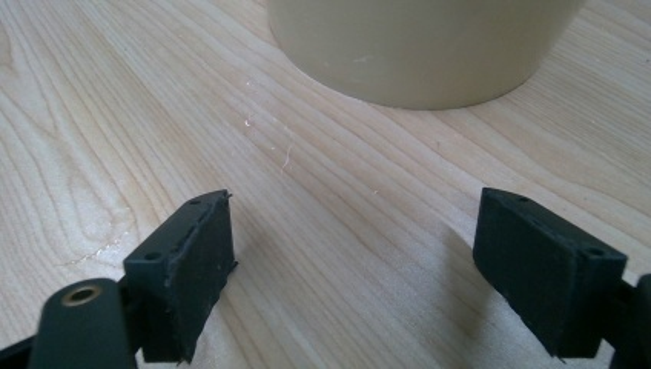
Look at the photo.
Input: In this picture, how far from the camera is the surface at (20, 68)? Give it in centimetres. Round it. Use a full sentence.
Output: The surface at (20, 68) has a depth from the camera of 14 cm.
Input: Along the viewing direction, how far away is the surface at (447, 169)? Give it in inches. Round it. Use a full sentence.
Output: Relative to the camera, the surface at (447, 169) sits at a depth of 5 in.
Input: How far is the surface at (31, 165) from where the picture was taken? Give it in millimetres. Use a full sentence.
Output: The range from the camera to the surface at (31, 165) is 119 mm.
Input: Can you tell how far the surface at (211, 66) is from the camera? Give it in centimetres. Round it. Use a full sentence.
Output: Looking through the camera, the surface at (211, 66) is about 14 cm away.
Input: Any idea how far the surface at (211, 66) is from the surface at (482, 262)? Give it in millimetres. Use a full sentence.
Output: The segment joining the surface at (211, 66) and the surface at (482, 262) has a length of 130 mm.
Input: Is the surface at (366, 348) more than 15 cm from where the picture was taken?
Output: no
